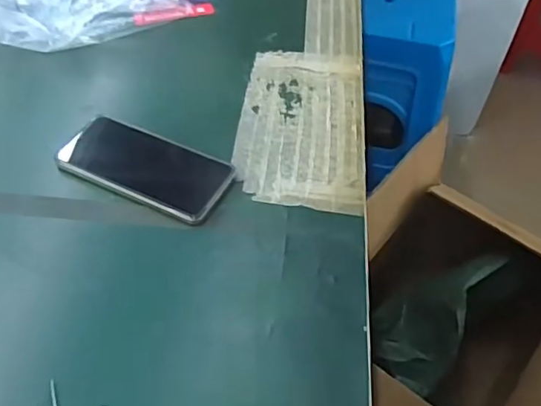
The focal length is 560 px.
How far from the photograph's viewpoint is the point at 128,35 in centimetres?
68.7

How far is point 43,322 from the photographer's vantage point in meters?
0.712

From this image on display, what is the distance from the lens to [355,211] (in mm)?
515

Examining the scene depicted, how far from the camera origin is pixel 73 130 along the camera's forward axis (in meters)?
0.603

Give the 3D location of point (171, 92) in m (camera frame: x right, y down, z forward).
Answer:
(-0.111, -0.124, 0.631)

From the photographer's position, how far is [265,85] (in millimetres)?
623

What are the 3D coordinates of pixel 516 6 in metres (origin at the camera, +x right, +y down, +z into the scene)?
(0.586, -0.468, 1.328)

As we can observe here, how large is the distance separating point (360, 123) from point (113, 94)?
0.282 metres

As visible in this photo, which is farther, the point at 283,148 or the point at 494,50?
the point at 494,50

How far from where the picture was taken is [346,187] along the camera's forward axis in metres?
0.533

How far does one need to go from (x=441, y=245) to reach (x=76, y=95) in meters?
0.851

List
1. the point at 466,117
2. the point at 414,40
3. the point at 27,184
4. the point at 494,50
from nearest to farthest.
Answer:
the point at 27,184 < the point at 414,40 < the point at 494,50 < the point at 466,117

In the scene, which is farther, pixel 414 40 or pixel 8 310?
pixel 414 40

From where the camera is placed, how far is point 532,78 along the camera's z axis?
1.662m

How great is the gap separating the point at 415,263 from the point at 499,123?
26.42 inches

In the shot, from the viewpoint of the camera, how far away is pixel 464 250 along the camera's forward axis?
1.183m

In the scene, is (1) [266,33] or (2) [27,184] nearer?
(2) [27,184]

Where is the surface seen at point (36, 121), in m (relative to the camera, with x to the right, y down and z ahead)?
(-0.251, -0.087, 0.606)

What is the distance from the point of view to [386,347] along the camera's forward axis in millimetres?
1110

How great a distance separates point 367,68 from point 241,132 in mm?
607

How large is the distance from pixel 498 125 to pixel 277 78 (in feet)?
4.032

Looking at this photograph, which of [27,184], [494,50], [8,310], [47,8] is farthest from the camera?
[494,50]

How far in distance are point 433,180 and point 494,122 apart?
2.530 feet
